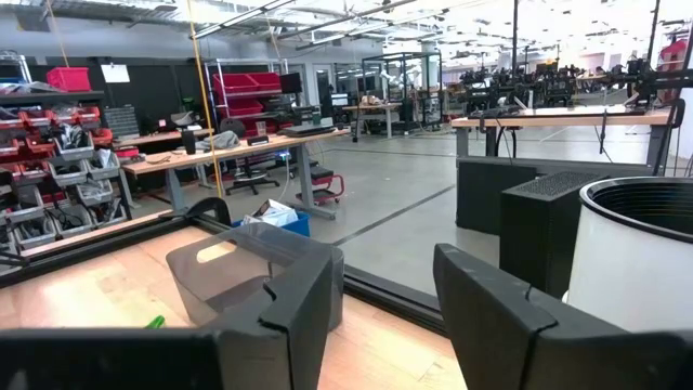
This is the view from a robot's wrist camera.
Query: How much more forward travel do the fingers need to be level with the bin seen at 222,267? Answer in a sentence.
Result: The gripper's remaining advance to be level with the bin seen at 222,267 is 313 mm.
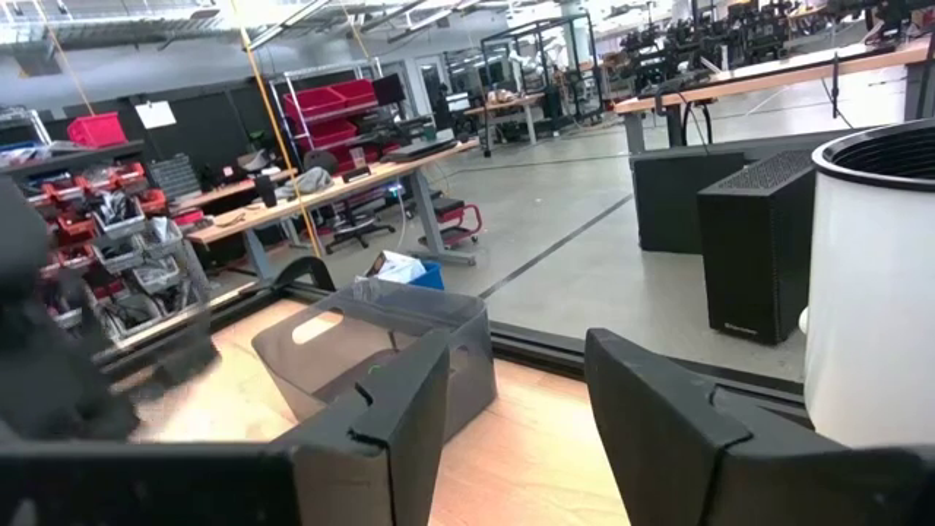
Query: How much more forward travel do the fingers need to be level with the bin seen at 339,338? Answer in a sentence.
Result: The gripper's remaining advance to be level with the bin seen at 339,338 is 331 mm.
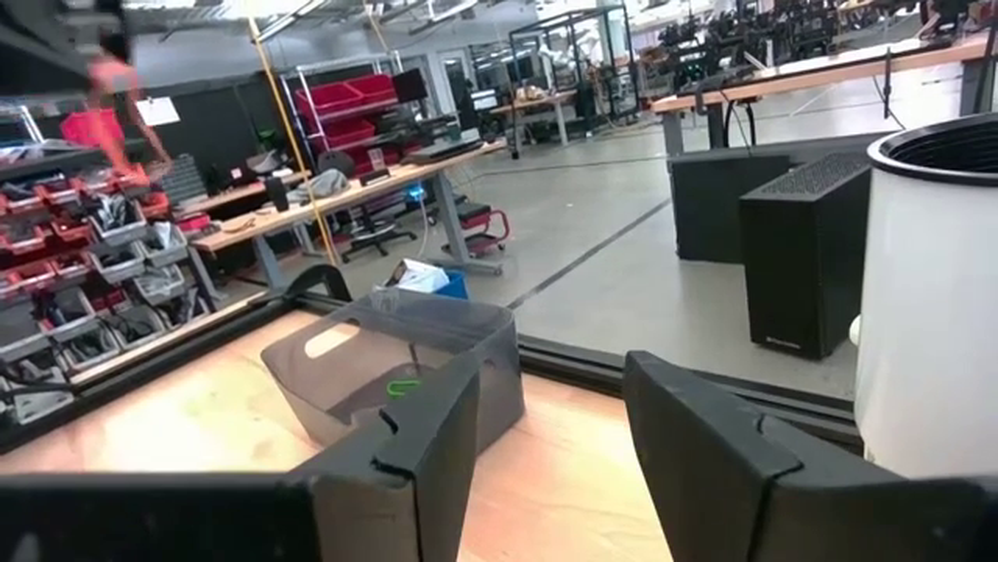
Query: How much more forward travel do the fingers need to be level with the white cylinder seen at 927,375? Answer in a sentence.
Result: The gripper's remaining advance to be level with the white cylinder seen at 927,375 is 17 mm.
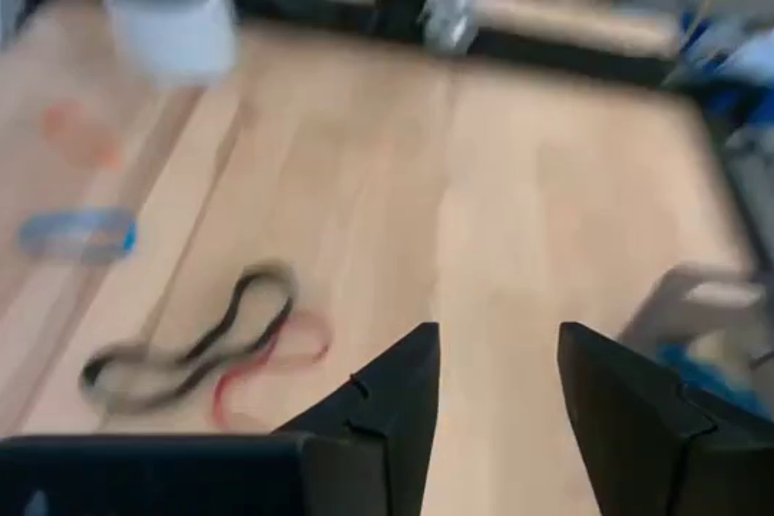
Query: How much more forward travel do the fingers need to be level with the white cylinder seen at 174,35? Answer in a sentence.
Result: The gripper's remaining advance to be level with the white cylinder seen at 174,35 is 348 mm.
